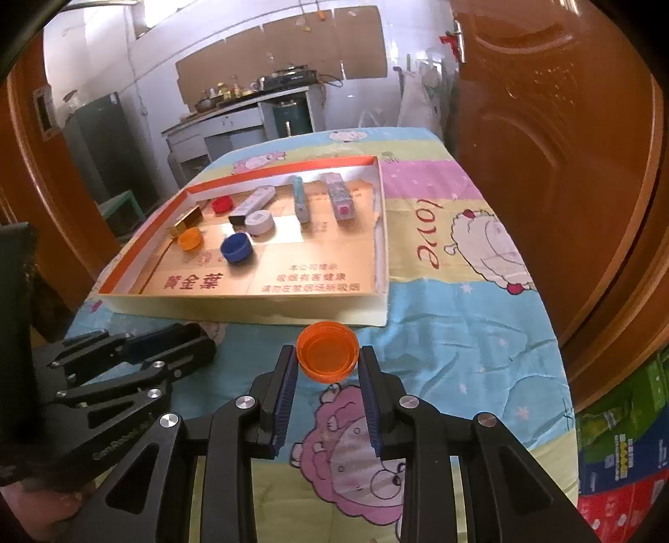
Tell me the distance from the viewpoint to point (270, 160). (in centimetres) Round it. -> 45
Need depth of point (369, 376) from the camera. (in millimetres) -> 94
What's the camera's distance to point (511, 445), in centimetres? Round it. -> 5
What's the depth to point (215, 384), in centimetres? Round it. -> 15
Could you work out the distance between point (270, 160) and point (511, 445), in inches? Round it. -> 21
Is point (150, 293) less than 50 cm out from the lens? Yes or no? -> yes
